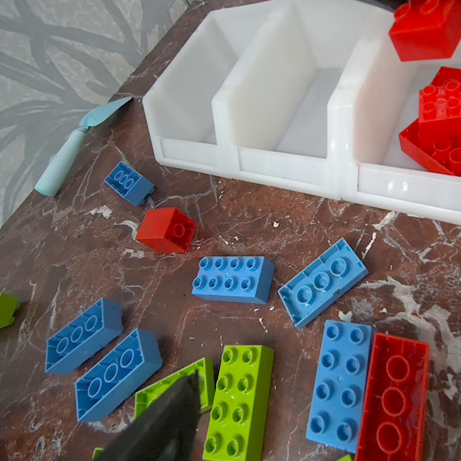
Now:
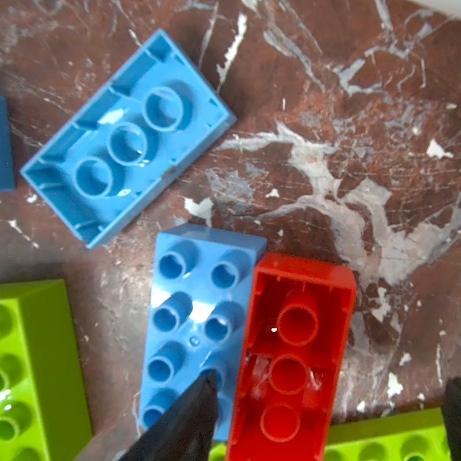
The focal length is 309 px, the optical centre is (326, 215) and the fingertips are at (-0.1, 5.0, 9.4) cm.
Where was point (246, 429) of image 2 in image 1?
[368, 438]
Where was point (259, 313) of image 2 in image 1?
[376, 359]
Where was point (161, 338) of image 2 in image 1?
[321, 373]
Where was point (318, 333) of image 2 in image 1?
[409, 375]
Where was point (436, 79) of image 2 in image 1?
out of view
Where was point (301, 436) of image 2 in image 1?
[402, 451]
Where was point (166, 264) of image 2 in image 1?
[329, 333]
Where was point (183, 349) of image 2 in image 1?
[333, 383]
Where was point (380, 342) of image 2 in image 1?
[452, 417]
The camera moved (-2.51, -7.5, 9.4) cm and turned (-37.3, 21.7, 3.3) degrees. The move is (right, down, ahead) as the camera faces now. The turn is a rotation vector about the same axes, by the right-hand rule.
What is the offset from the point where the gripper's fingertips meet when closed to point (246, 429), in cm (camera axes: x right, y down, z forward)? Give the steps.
Match in image 1: (368, 438)
Lens distortion: small
Without the rotation = (368, 438) rotated by (37.3, -21.7, -3.3) degrees = (254, 208)
Parallax in y = 208 − 429 = -221 px
Pixels from centre = 208 − 215 = -7 px
Depth = (focal length × move down − pixels from centre × move ahead) / parallax = (309 × (-7.5) − (-7) × 9.4) / (-221) = (-2317.5 − (-65.8)) / (-221) = -2251.7 / (-221) = 10.2 cm
Right of the camera ≈ -2.6 cm
Down from the camera ≈ 6.6 cm
From the fingertips = (right, down, depth) − fingertips = (-2.6, 6.6, 10.2) − (-0.1, 5.0, 9.4) = (-2.5, 1.6, 0.8) cm
Is that point where the fingertips would close? maybe
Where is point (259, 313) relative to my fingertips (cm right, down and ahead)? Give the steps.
Match in image 1: (376, 359)
Lens distortion: small
Without the rotation = (376, 359) rotated by (37.3, -21.7, -3.3) degrees = (256, 146)
Parallax in y = 146 − 313 = -167 px
Pixels from centre = 146 − 215 = -69 px
Depth = (focal length × move down − pixels from centre × move ahead) / parallax = (309 × (-7.5) − (-69) × 9.4) / (-167) = (-2317.5 − (-648.6)) / (-167) = -1668.9 / (-167) = 10.0 cm
Right of the camera ≈ -2.1 cm
Down from the camera ≈ 3.0 cm
From the fingertips = (right, down, depth) − fingertips = (-2.1, 3.0, 10.0) − (-0.1, 5.0, 9.4) = (-2.0, -2.0, 0.6) cm
Is that point where the fingertips would close? maybe
